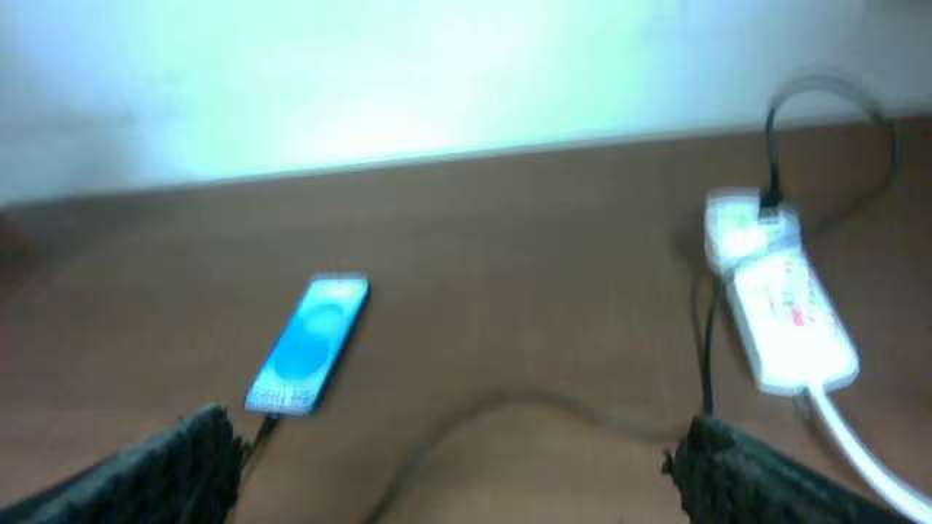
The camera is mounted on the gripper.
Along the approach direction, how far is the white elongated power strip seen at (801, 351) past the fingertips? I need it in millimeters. 211 millimeters.
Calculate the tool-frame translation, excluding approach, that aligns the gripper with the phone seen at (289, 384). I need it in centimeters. Left by 16 centimeters; down by 21 centimeters.
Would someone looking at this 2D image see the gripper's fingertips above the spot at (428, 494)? Yes.
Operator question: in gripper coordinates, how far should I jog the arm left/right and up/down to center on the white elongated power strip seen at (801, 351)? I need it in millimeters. Right by 244 millimeters; down by 129 millimeters.
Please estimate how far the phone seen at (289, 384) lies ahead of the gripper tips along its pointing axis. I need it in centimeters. 27 centimeters.
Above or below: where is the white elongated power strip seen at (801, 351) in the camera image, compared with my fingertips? Above.
